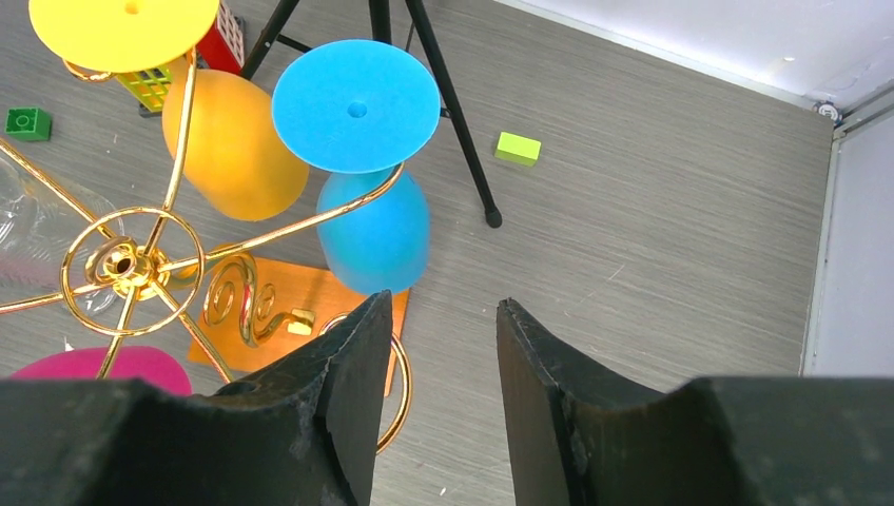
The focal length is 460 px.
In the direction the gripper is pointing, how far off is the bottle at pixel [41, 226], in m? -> Approximately 0.073m.
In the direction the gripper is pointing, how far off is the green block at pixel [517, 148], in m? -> Approximately 0.365m.
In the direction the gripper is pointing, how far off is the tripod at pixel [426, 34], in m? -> Approximately 0.299m.
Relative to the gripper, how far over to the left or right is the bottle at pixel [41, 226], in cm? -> 20.3cm to the left to line up with the bottle at pixel [41, 226].
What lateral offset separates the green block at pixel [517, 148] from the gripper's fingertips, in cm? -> I'd say 8.3cm to the right.
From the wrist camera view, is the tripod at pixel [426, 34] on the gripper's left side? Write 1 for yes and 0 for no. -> 1
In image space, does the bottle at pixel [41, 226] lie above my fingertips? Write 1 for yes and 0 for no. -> 1.
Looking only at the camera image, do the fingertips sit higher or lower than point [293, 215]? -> In the camera image, the fingertips appear lower than point [293, 215].
